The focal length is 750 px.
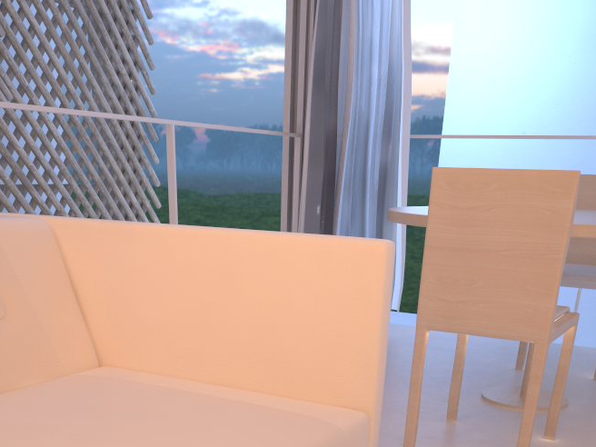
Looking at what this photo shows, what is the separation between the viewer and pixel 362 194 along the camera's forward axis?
224 cm

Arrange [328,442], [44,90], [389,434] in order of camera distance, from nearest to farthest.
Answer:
[328,442] < [389,434] < [44,90]

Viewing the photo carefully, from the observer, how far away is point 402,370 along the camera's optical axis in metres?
1.76

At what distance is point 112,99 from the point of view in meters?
4.41

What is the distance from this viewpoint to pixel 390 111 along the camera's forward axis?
2.19 metres

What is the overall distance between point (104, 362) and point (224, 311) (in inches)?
6.9

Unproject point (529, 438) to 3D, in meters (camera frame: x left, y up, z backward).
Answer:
(-0.34, -0.29, -1.08)

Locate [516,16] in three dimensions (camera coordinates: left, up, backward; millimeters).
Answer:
(-1972, 1688, -8299)

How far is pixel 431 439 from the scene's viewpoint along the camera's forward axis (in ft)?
4.12

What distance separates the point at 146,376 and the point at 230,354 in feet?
0.31

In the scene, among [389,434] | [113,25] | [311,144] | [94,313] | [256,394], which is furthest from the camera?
[113,25]

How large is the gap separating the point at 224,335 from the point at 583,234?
66cm

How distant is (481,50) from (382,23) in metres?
6.47

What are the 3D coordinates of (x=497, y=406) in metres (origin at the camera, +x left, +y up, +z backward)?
(-0.39, -0.33, -1.48)

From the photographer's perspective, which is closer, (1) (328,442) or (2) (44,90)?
(1) (328,442)

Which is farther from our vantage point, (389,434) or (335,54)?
(335,54)

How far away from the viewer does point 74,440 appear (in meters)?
0.55

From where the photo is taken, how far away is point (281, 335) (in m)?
0.74

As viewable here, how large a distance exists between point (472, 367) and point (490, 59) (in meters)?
6.95

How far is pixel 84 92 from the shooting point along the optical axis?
4.19 metres

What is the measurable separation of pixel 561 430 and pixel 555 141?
7.11m

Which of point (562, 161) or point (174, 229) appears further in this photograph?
point (562, 161)

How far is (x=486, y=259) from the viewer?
1.11m
